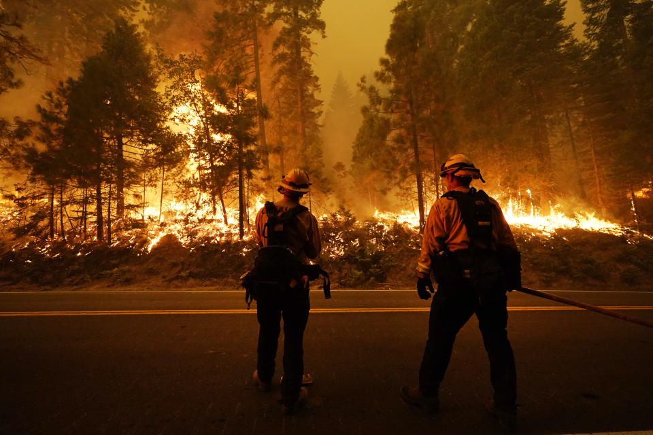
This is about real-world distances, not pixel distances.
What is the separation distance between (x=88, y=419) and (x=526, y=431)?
4.02 meters

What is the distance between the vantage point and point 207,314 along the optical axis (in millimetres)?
6258

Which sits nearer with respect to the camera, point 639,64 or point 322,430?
point 322,430

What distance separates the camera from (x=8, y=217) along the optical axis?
19500 mm

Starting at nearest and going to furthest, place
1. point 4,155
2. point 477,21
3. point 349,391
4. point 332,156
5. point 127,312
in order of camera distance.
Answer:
point 349,391 → point 127,312 → point 4,155 → point 477,21 → point 332,156

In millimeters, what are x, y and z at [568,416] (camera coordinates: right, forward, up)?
(2305, 2789, -1896)

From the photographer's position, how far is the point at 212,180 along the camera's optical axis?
1428cm

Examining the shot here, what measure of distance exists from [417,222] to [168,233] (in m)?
14.1

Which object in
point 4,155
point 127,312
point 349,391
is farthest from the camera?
point 4,155

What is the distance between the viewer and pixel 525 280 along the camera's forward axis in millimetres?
11406

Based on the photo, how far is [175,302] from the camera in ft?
24.7

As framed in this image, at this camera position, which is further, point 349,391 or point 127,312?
point 127,312

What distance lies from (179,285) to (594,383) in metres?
11.5

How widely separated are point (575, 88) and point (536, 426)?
2869 centimetres

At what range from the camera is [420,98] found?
1458 centimetres

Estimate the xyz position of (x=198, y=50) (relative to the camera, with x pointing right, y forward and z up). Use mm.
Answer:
(-10091, 23031, 13142)

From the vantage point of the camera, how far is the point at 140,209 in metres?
21.1

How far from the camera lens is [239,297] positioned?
8219mm

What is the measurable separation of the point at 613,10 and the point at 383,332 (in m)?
30.6

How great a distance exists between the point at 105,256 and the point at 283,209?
14012 millimetres

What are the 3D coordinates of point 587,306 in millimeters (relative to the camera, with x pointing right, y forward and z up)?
(2681, 3008, -912)

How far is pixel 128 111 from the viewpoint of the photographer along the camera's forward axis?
1405 cm

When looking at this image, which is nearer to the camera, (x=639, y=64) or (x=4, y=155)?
(x=4, y=155)
